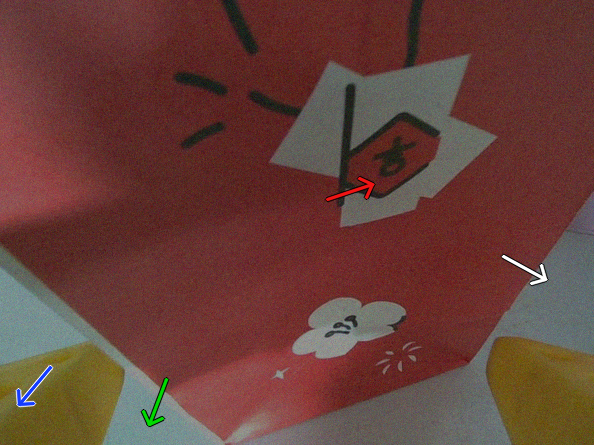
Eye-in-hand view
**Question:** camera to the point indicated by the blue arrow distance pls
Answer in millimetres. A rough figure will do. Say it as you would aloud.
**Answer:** sixty-four millimetres

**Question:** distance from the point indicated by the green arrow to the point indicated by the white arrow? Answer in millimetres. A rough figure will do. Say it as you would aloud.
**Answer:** one hundred ninety-three millimetres

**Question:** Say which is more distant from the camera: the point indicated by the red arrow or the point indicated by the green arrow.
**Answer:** the point indicated by the green arrow

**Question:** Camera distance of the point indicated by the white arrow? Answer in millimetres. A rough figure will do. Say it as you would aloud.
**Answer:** one hundred seventy-six millimetres

